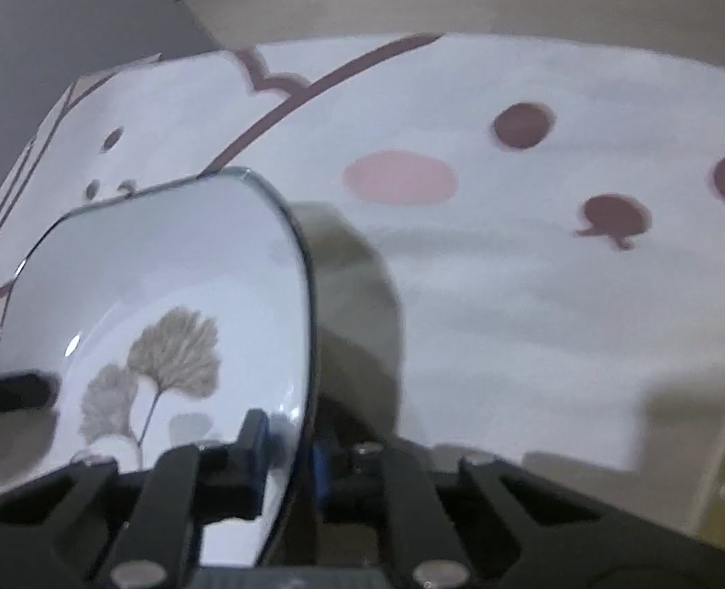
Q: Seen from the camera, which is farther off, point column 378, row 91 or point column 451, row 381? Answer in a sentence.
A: Point column 378, row 91 is further.
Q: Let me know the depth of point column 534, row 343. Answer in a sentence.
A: It's roughly 6.8 inches from the lens.
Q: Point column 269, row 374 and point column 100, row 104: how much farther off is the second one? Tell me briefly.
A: 9.3 inches more distance.
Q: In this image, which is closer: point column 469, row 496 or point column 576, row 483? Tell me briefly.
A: Closer: point column 469, row 496
